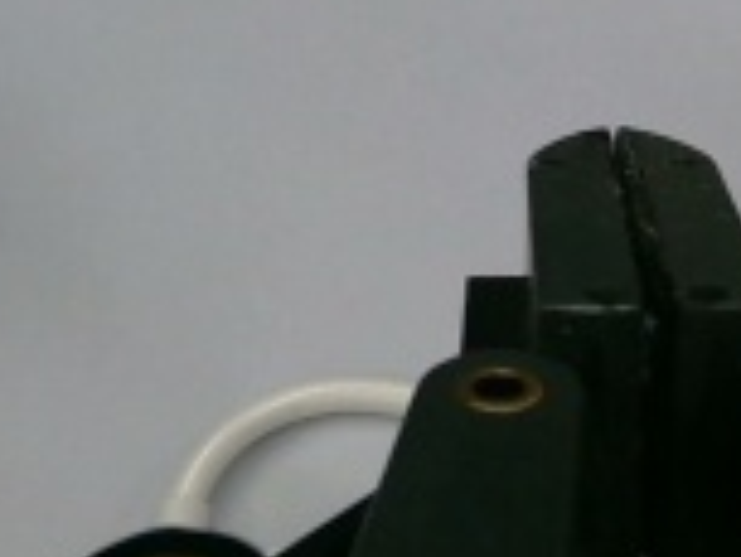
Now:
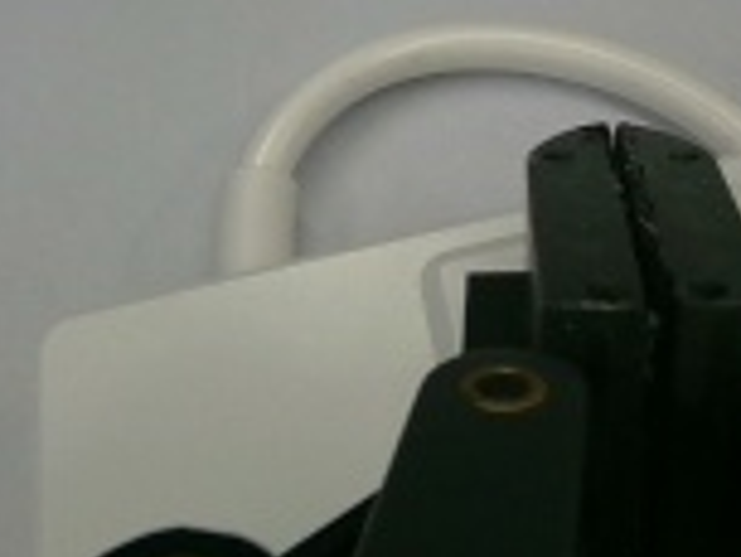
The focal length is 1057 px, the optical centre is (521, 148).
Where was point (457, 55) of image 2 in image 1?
[328, 404]
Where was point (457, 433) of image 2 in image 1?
on the gripper
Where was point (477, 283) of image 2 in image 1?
on the gripper
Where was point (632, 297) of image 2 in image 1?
on the gripper
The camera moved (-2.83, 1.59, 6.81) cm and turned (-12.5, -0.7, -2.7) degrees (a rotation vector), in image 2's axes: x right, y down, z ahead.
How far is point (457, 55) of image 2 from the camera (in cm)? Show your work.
Match in image 1: (328, 404)
Lens distortion: small
Corrected for the turn = (328, 404) rotated by (12.5, 0.7, 2.7) degrees = (340, 160)
Parallax in x = 340 - 457 = -117 px
Pixels from centre = 340 - 521 = -181 px
Depth = (focal length · move right - pixels from centre · move ahead) / parallax = (1057 · (-2.83) - (-181) · 6.81) / (-117) = (-2991.31 - (-1232.61)) / (-117) = -1758.7 / (-117) = 15.0 cm
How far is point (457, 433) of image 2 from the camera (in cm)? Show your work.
Match in image 1: it moves with the camera, so can't triangulate
Depth ≈ 6.6 cm
